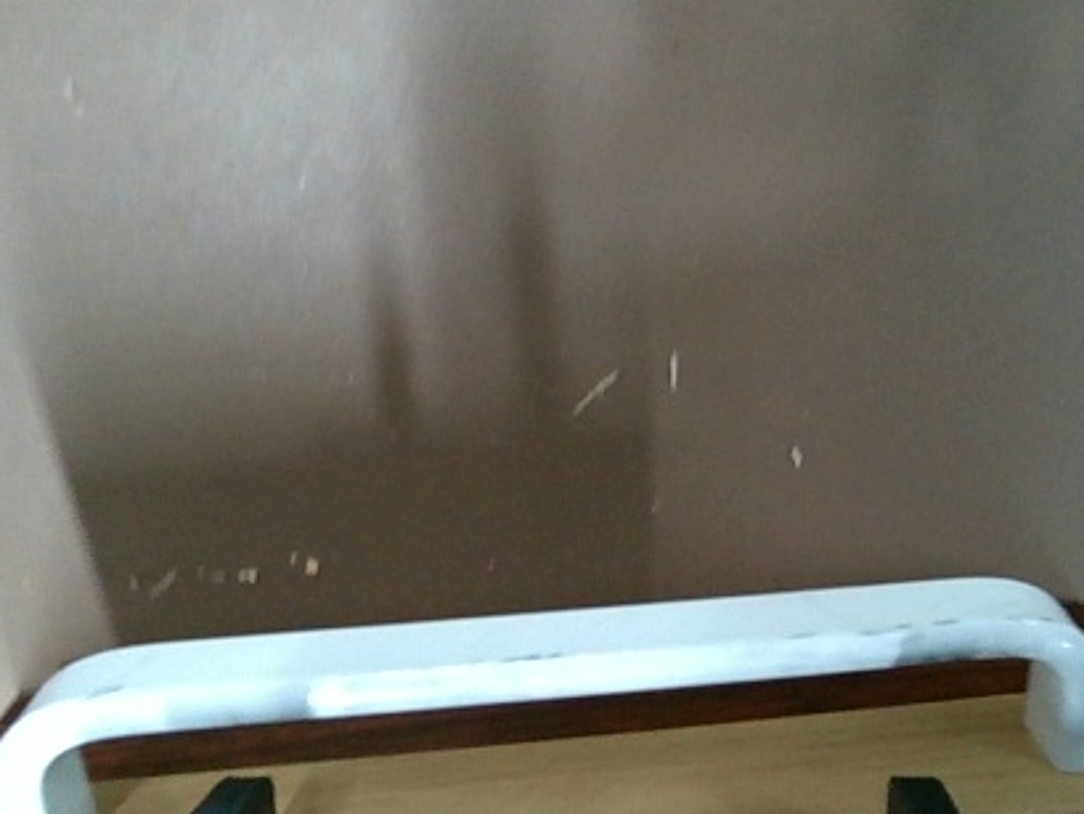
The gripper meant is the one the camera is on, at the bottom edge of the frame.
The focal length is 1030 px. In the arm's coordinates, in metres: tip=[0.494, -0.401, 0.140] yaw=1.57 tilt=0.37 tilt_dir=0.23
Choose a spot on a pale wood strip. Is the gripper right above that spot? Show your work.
Pale wood strip: at (584, 807)
Going straight down, the gripper lands at: (560, 413)
Error right in the picture ≈ 0.000 m
Error up in the picture ≈ -0.018 m
Picture right, in the arm's axes = (cos(yaw), sin(yaw)) = (cos(1.57), sin(1.57)) = (0.001, 1.000)
Picture up, in the arm's axes = (-sin(yaw), cos(yaw)) = (-1.000, 0.001)
Move = error right × picture right + error up × picture up = 0.000 × (0.001, 1.000) + (-0.018) × (-1.000, 0.001) = (0.018, 0.000) m
New position = tip + move = (0.494, -0.401) + (0.018, 0.000) = (0.512, -0.401) m
Distance to move = √(0.018² + 0.000²) = 0.018 m
Lined up (within 0.02 m)? 0.018 < 0.02, so yes
